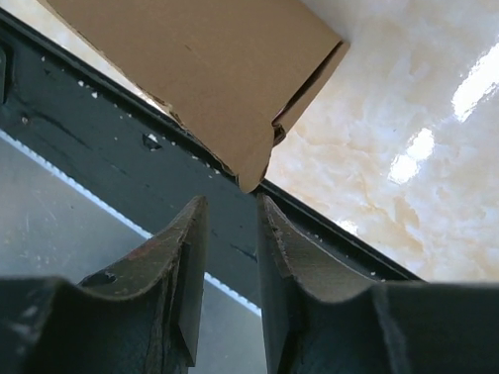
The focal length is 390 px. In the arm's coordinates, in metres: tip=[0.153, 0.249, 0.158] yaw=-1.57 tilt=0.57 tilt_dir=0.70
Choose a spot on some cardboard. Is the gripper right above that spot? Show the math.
Cardboard: pixel (212, 1)
Spot straight below the gripper: (253, 174)
Offset right in the image: about -0.041 m
Offset up in the image: about 0.065 m
Image right, in the arm's axes = (cos(yaw), sin(yaw)) = (cos(-1.57), sin(-1.57)) = (0.001, -1.000)
Image up, in the arm's axes = (-sin(yaw), cos(yaw)) = (1.000, 0.001)
Move = offset right * image right + offset up * image up = -0.041 * (0.001, -1.000) + 0.065 * (1.000, 0.001) = (0.065, 0.041) m
Goal = tip + move = (0.153, 0.249) + (0.065, 0.041) = (0.218, 0.290) m
Length of the move = sqrt(0.065^2 + 0.041^2) = 0.077 m
Lined up (within 0.02 m)? 0.077 >= 0.02, so no
